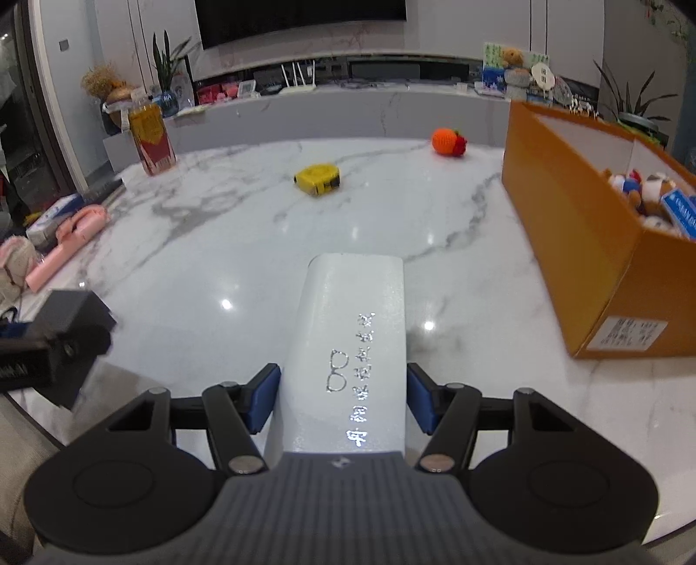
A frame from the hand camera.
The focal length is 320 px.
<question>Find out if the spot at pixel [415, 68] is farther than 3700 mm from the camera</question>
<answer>Nope.</answer>
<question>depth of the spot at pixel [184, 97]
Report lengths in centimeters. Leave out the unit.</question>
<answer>174</answer>
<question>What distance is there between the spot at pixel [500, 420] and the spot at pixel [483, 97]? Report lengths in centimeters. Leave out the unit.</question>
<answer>173</answer>
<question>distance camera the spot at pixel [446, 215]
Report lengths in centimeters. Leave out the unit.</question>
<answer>33</answer>
